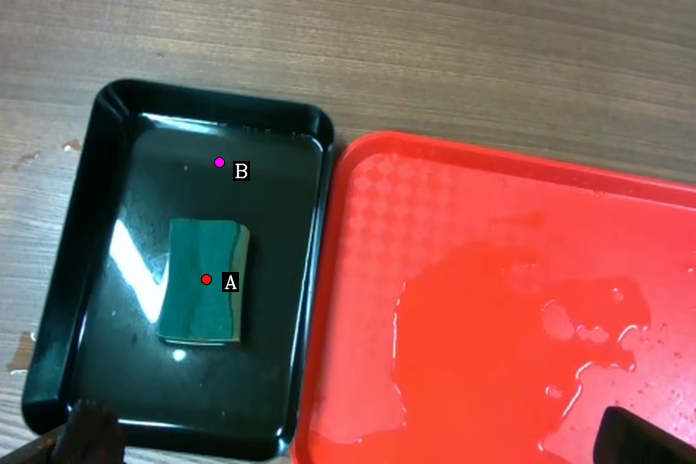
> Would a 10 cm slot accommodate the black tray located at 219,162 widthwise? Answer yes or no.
no
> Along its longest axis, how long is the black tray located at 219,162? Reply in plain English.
It's about 27.9 cm long.
